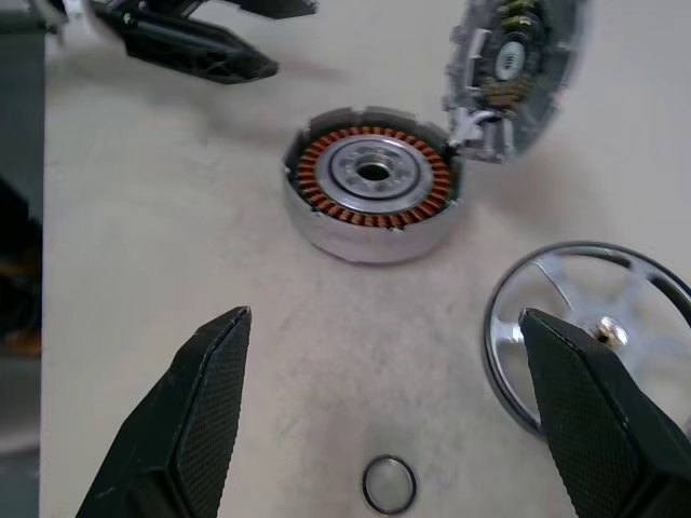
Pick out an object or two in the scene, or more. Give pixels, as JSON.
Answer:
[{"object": "tiny loose ring", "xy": [388, 482]}]

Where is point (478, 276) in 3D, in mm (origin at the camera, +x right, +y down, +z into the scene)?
(66, 10, 208)

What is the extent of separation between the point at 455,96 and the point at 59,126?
0.790 ft

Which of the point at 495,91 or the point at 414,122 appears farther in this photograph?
the point at 414,122

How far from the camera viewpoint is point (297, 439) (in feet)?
0.513

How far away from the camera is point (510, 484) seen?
0.495 ft

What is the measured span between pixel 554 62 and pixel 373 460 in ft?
0.521

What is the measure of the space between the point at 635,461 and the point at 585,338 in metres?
0.027

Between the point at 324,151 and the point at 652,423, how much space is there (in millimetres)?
189

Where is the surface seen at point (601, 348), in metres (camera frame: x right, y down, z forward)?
(0.049, 0.017, 0.081)

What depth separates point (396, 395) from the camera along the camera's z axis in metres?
0.170

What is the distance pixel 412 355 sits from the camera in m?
0.181

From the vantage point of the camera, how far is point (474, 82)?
192 mm

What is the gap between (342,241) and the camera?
20.2 centimetres

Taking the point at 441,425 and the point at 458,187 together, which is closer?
the point at 441,425

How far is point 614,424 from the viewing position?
6.7cm

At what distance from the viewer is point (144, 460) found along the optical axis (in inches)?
2.41

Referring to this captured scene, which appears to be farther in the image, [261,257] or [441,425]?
[261,257]
